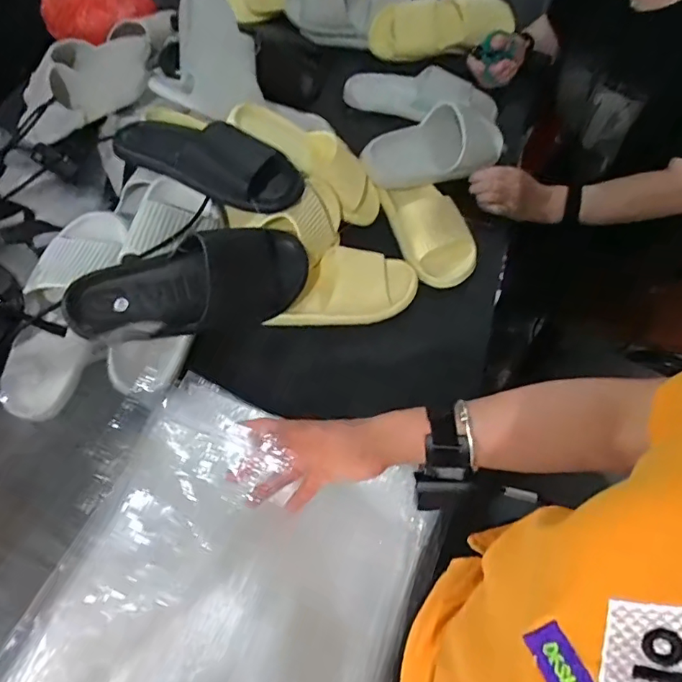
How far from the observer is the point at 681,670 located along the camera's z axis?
0.541 ft

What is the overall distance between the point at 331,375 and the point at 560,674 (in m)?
0.515

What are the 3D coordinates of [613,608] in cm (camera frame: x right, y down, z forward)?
(10.0, 9.8, 18.8)

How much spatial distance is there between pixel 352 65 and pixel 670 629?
127.5cm

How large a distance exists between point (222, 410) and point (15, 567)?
0.287m

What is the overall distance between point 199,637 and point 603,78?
1002mm

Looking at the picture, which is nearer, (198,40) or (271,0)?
(198,40)

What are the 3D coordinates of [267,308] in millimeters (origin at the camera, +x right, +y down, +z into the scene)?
(-93, -42, 650)

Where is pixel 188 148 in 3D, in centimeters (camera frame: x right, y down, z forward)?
(-18.9, -24.0, 63.8)

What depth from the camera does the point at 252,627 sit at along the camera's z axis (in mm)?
507

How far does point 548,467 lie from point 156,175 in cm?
61.5

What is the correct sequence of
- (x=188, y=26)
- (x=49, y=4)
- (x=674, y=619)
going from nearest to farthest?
(x=674, y=619)
(x=188, y=26)
(x=49, y=4)

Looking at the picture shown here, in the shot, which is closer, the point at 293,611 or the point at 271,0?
the point at 293,611

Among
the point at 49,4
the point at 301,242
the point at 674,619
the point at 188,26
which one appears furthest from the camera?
the point at 49,4

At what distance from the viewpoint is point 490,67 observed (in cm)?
89.7

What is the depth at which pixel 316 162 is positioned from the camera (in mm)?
764

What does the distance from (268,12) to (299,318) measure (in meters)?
0.828

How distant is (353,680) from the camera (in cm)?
48.4

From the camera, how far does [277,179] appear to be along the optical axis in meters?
0.666

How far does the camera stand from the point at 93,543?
514 mm

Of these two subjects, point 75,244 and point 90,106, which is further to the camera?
point 90,106

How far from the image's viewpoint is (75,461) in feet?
2.095

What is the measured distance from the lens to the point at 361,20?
1113mm
